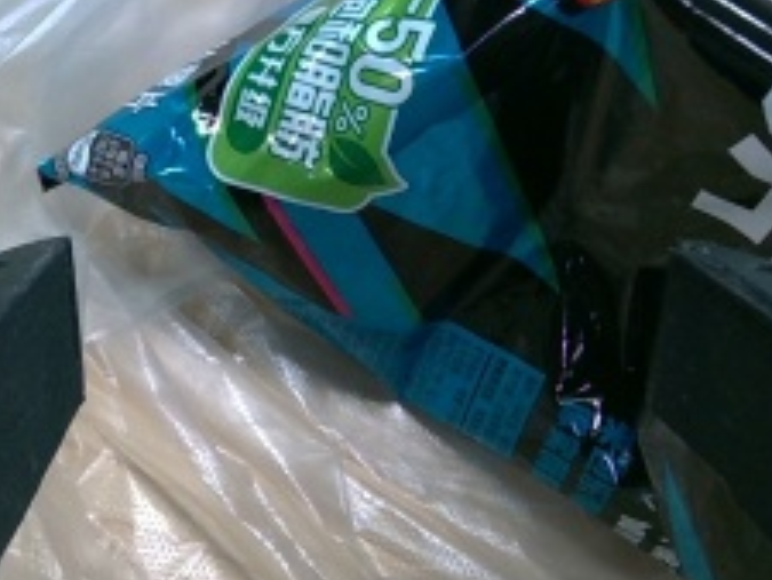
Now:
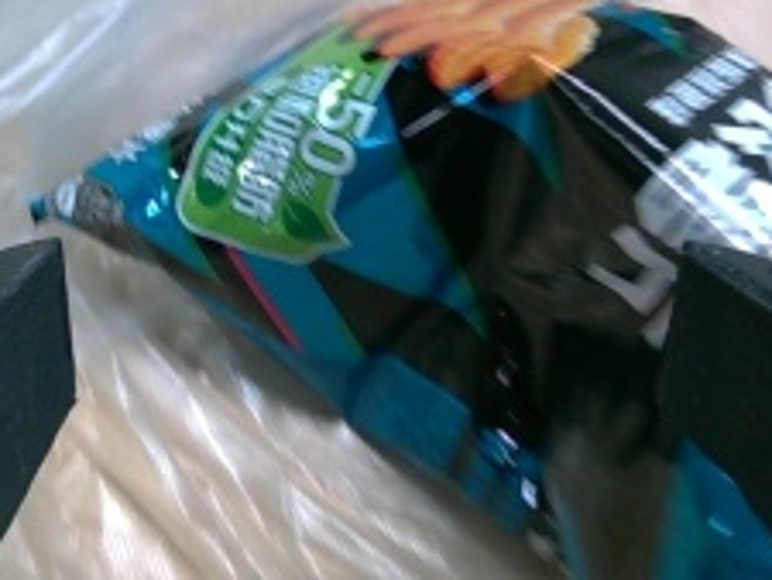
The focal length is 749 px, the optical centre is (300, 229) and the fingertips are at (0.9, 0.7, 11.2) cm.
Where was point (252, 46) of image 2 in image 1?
out of view
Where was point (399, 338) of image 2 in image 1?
[460, 299]
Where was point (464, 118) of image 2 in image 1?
[541, 28]
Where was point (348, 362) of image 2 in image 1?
[403, 328]
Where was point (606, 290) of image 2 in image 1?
[715, 221]
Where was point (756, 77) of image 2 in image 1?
out of view
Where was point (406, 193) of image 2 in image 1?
[472, 123]
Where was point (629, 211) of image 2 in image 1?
[754, 116]
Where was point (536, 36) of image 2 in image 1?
out of view
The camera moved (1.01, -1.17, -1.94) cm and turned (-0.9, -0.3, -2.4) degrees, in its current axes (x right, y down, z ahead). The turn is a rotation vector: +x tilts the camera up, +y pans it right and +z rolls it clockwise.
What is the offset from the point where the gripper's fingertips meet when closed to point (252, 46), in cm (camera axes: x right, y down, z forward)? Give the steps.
Same point in image 1: out of view, so can't triangulate
Estimated depth ≈ 18.3 cm
Right of the camera = (x − centre x) × depth / focal length = (252 − 300) × 18.3 / 749 = -1.2 cm
Down from the camera = (y − centre y) × depth / focal length = (46 − 229) × 18.3 / 749 = -4.5 cm
From the fingertips = (right, down, depth) − fingertips = (-1.2, -4.5, 18.3) − (0.9, 0.7, 11.2) = (-2.1, -5.2, 7.1) cm
Between the fingers? no
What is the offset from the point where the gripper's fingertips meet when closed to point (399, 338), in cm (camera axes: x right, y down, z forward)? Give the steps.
Same point in image 1: (460, 299)
Lens distortion: small
Corrected for the turn = (460, 299) rotated by (0.9, 0.3, 2.4) degrees = (461, 294)
Shift in x = 461 − 399 = 62 px
Pixels from centre = 461 − 300 = 161 px
Depth = (focal length × move right − pixels from centre × move ahead) / shift = (749 × 1.01 − 161 × (-1.94)) / 62 = (756.49 − (-312.34)) / 62 = 1068.83 / 62 = 17.2 cm
Right of the camera = (x − centre x) × depth / focal length = (399 − 300) × 17.2 / 749 = 2.3 cm
Down from the camera = (y − centre y) × depth / focal length = (338 − 229) × 17.2 / 749 = 2.5 cm
From the fingertips = (right, down, depth) − fingertips = (2.3, 2.5, 17.2) − (0.9, 0.7, 11.2) = (1.4, 1.8, 6.0) cm
Between the fingers? no
